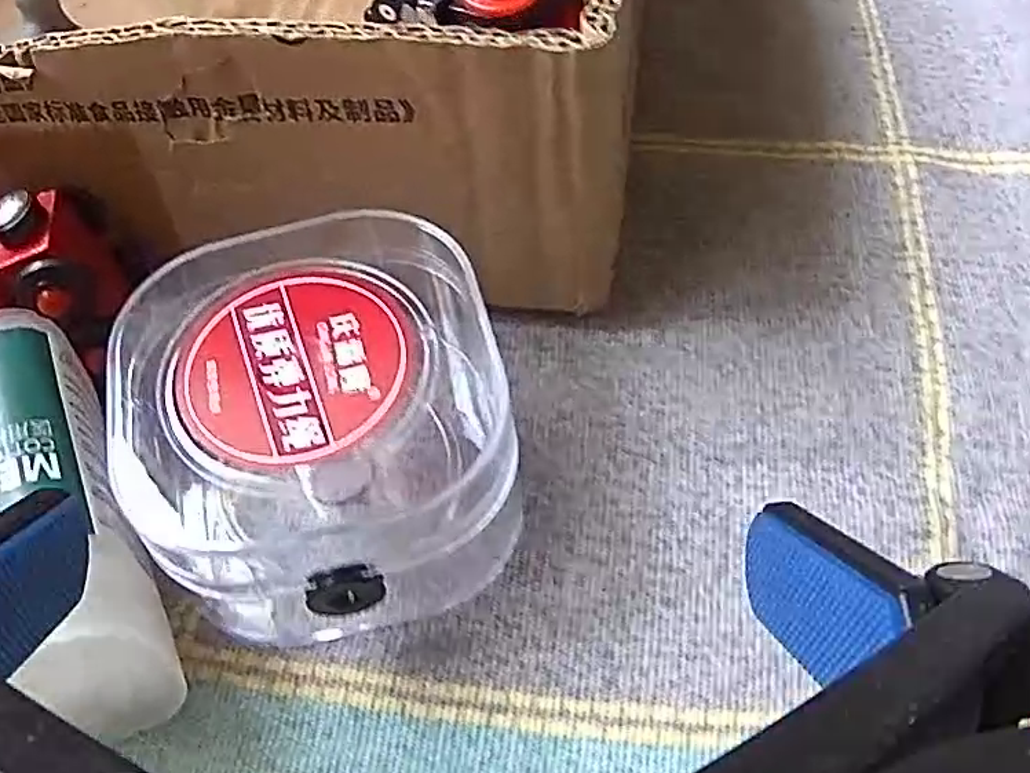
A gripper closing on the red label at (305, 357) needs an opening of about 4.6 cm.
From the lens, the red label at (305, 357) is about 18.4 cm away.
